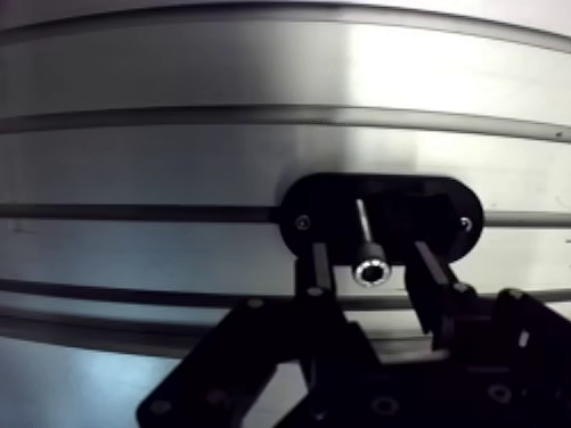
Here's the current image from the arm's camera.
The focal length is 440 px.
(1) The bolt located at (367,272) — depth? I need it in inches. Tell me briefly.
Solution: Relative to the camera, the bolt located at (367,272) sits at a depth of 7in.
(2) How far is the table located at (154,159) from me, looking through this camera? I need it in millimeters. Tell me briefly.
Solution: The distance between the lens and the table located at (154,159) is 211mm.
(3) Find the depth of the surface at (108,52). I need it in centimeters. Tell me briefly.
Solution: The surface at (108,52) is at a depth of 19cm.
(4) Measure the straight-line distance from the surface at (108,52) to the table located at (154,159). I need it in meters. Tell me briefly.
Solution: distance from the surface at (108,52) to the table located at (154,159) is roughly 0.06m
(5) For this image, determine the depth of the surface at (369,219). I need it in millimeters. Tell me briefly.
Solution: Looking through the camera, the surface at (369,219) is about 196mm away.
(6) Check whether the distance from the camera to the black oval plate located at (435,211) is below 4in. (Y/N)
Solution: N.
